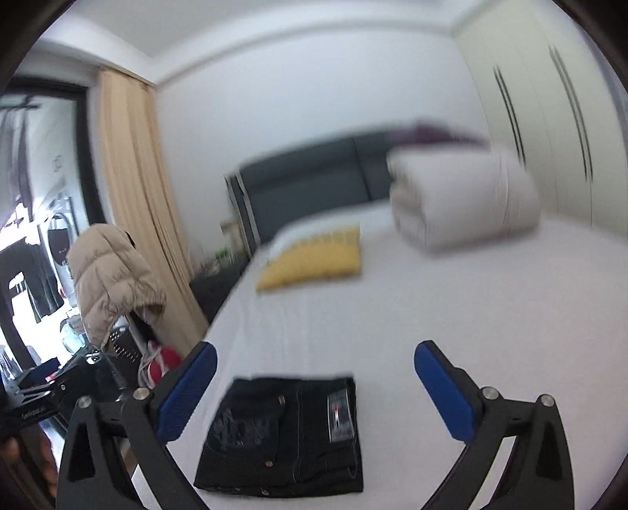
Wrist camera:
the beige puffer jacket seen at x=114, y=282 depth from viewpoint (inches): 36.1
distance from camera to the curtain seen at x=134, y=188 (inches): 50.2
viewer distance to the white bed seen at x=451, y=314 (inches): 19.4
